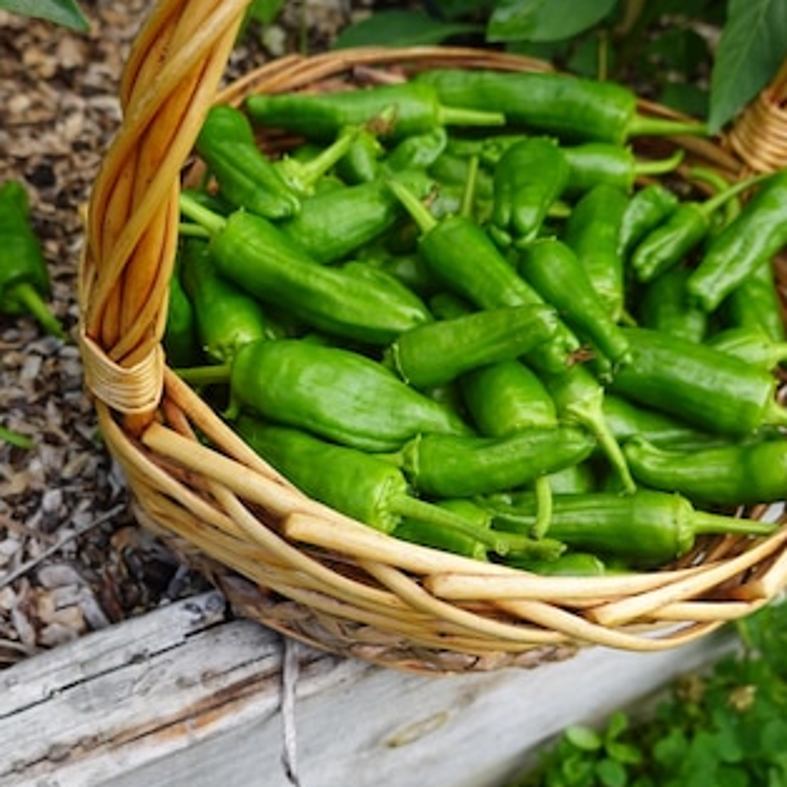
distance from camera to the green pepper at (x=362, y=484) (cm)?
About 55.0 cm
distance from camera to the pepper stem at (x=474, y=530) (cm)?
About 53.7 cm
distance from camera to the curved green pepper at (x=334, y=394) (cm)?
About 57.1 cm
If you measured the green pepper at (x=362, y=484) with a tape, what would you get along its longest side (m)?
About 0.117 m
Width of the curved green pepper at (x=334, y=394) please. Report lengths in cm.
About 3.3 cm
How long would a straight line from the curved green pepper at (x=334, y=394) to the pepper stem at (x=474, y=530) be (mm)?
About 74 mm
